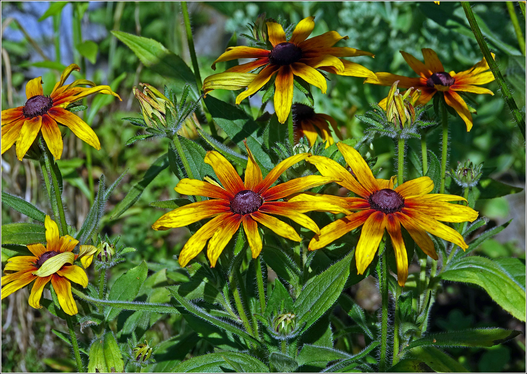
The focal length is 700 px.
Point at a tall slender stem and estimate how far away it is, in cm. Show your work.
Pixel: (444, 143)
Edges: (442, 193), (444, 103)
Size in the image = sqrt((444 - 442)^2 + (193 - 103)^2) = 90 px
Physical size: about 5.3 cm
Distance from the camera = focal length * physical size / size in the image = 700 * 5.3 / 90 = 41.2 cm
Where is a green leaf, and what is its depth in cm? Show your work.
Pixel: (466, 339)
Edges: (410, 343), (519, 332)
Size in the image = sqrt((519 - 410)^2 + (343 - 332)^2) = 110 px
Physical size: about 5.6 cm
Distance from the camera = focal length * physical size / size in the image = 700 * 5.6 / 110 = 35.6 cm
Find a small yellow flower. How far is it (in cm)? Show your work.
Pixel: (387, 212)
Edges: (292, 198), (466, 245)
Size in the image = sqrt((466 - 292)^2 + (245 - 198)^2) = 180 px
Physical size: about 8.8 cm
Distance from the camera = focal length * physical size / size in the image = 700 * 8.8 / 180 = 34.2 cm
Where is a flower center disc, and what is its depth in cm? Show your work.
Pixel: (386, 201)
Edges: (368, 199), (404, 203)
Size in the image = sqrt((404 - 368)^2 + (203 - 199)^2) = 36 px
Physical size: about 1.7 cm
Distance from the camera = focal length * physical size / size in the image = 700 * 1.7 / 36 = 33.1 cm
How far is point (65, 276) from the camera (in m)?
0.377
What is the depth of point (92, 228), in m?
0.423
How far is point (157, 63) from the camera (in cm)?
48.9
